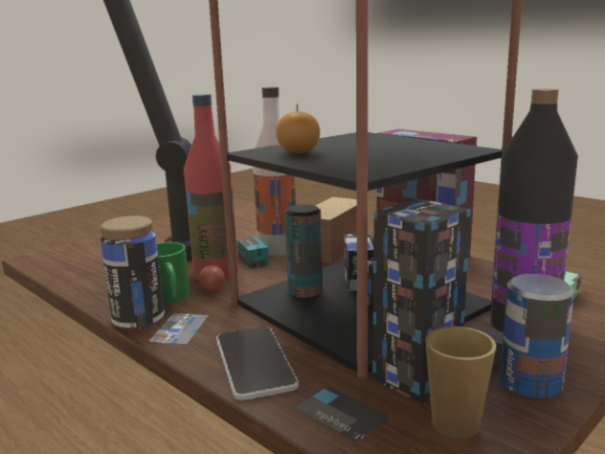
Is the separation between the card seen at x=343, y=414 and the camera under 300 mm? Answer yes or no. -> no
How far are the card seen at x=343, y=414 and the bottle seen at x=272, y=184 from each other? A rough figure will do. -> about 519 mm
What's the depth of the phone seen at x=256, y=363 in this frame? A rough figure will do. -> about 701 mm
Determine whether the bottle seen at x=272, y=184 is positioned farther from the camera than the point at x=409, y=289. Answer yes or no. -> yes
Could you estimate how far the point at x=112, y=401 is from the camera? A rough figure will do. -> about 2294 mm
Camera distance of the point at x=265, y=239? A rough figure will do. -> about 1080 mm
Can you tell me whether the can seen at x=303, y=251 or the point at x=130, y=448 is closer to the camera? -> the can seen at x=303, y=251
